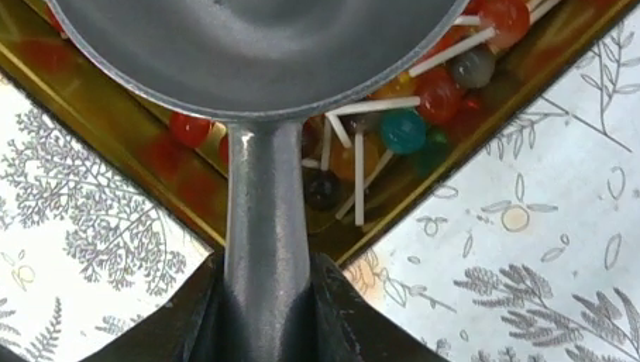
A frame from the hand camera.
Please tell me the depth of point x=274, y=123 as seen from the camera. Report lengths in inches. Around 4.1 inches.
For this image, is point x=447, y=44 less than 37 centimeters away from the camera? Yes.
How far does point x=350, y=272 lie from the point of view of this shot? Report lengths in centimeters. Depth: 22.6 centimeters.
